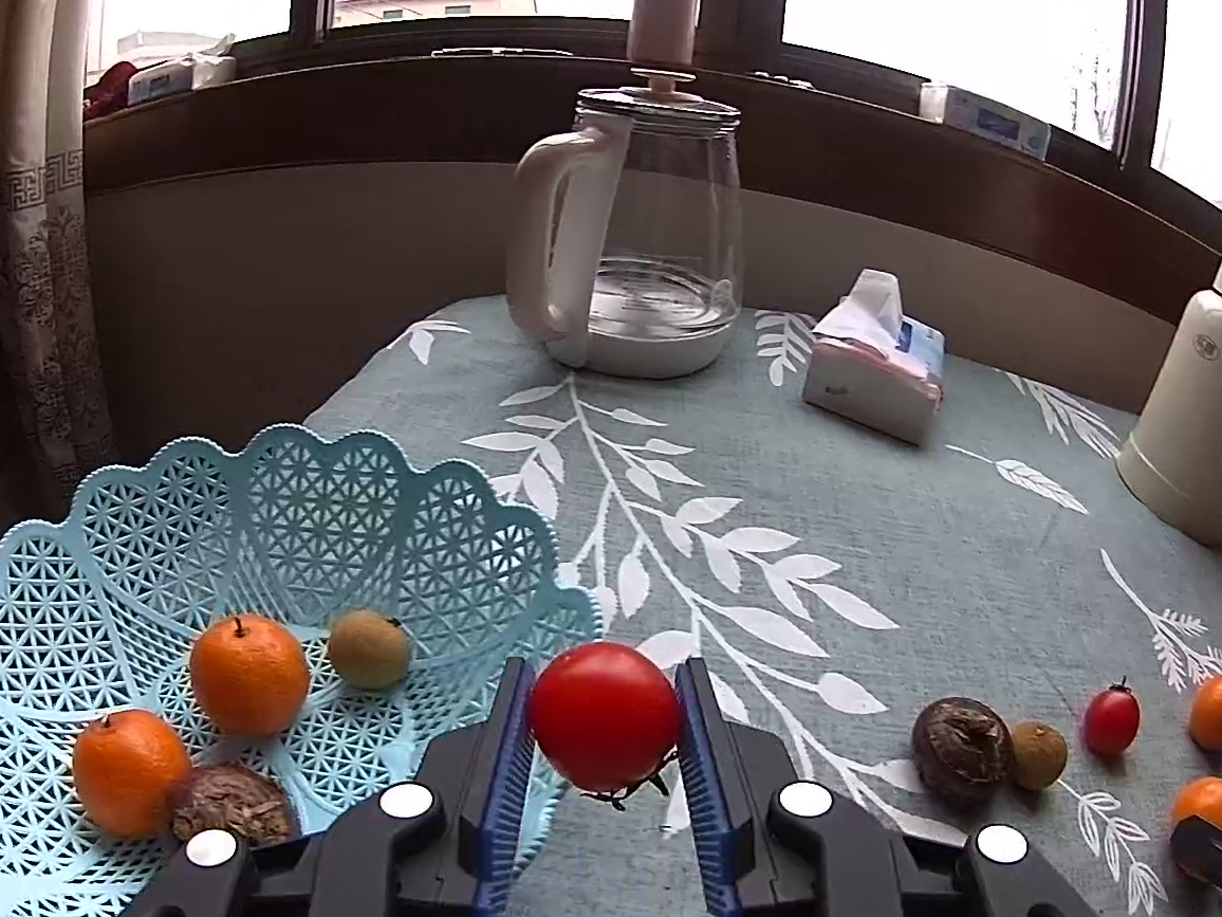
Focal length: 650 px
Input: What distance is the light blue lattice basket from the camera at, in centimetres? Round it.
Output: About 18cm
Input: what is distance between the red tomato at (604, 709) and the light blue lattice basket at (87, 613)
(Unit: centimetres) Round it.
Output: About 21cm
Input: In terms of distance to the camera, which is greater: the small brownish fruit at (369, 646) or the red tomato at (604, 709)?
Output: The small brownish fruit
